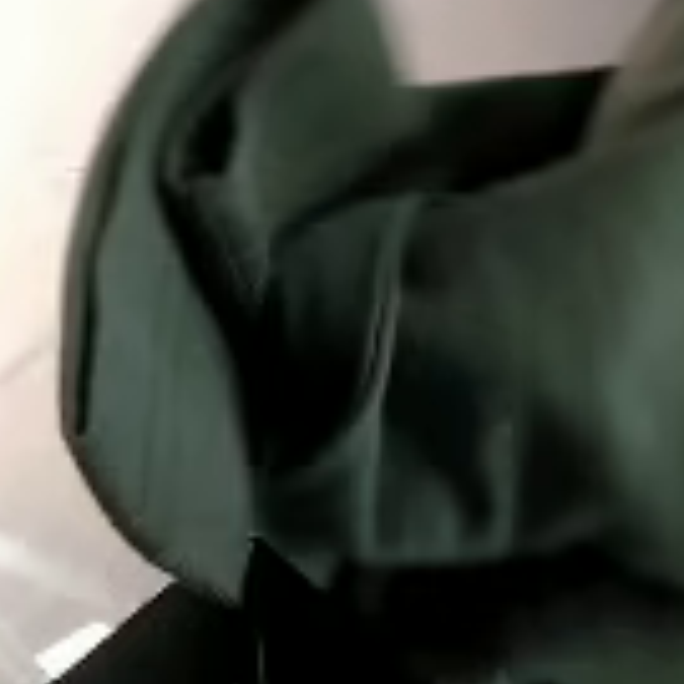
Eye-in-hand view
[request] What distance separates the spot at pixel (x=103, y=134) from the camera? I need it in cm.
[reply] Around 19.4 cm
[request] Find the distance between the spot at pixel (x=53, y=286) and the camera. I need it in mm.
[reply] Around 197 mm
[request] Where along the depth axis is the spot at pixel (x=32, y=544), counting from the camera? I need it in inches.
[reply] Around 8.2 in
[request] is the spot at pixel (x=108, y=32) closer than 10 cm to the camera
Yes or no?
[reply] No
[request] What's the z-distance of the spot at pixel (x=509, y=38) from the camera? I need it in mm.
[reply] Around 243 mm
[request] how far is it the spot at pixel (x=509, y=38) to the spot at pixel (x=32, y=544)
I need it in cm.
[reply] Around 13.3 cm
